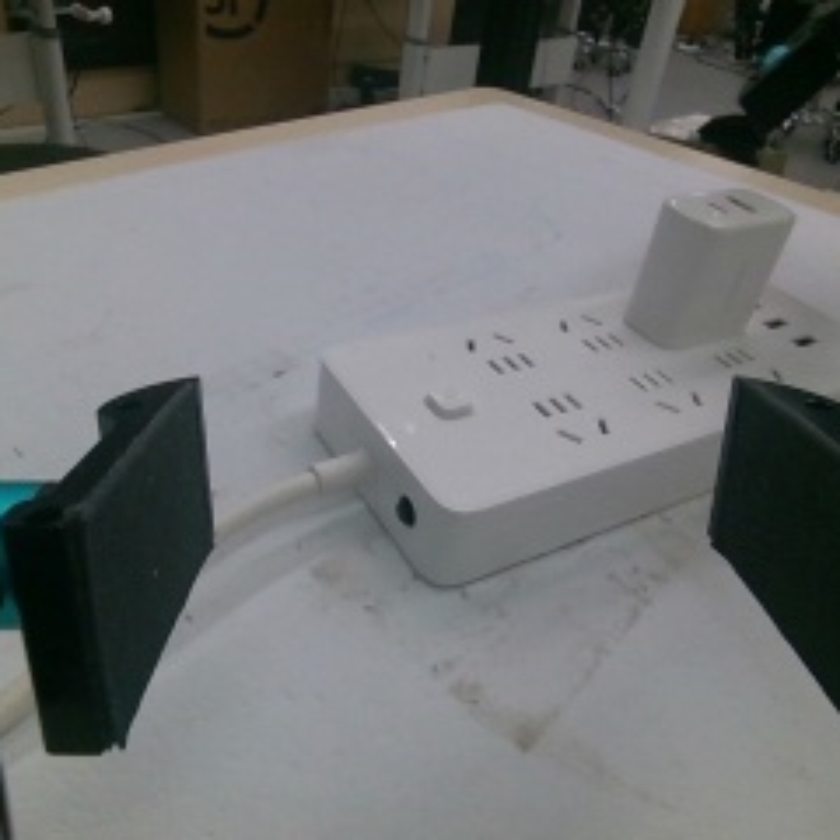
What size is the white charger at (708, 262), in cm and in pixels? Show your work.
Physical size ≈ 6.2 cm
Edge pixels: (675, 348), (738, 189)
Size in pixels = √((738 - 675)² + (348 - 189)²) = 171 px
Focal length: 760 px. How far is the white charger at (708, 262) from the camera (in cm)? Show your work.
Depth = focal length · physical size / size in pixels = 760 · 6.2 / 171 = 27.6 cm
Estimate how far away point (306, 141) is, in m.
0.515
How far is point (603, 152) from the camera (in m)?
0.573
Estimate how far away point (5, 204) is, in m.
0.385
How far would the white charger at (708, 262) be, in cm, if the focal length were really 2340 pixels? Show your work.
Depth = focal length · physical size / size in pixels = 2340 · 6.2 / 171 = 84.8 cm
